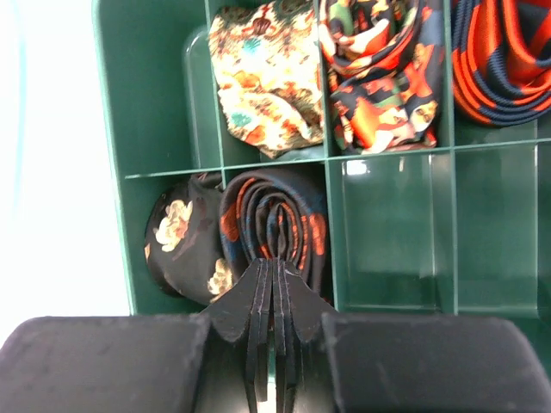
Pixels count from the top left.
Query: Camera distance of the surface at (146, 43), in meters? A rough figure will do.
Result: The surface at (146, 43) sits about 0.21 m away.
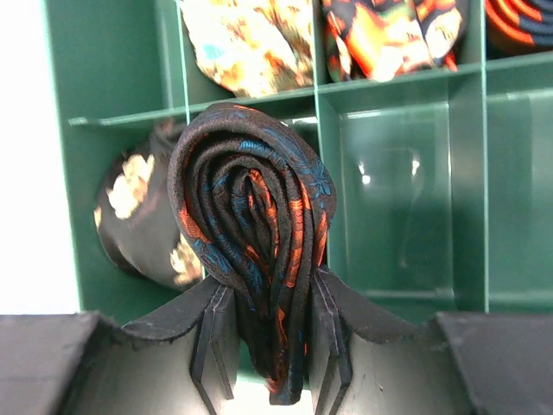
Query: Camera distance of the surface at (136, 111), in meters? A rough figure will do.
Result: The surface at (136, 111) sits about 0.19 m away.
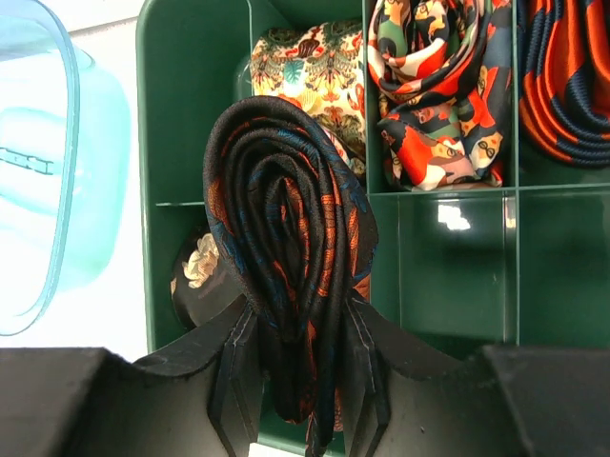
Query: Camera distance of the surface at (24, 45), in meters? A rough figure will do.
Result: The surface at (24, 45) sits about 0.34 m away.
